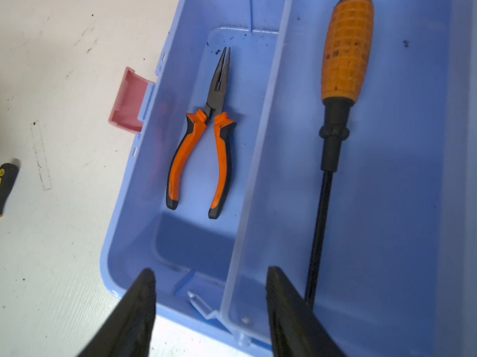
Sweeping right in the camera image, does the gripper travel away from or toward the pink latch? away from
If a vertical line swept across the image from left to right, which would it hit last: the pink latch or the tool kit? the tool kit
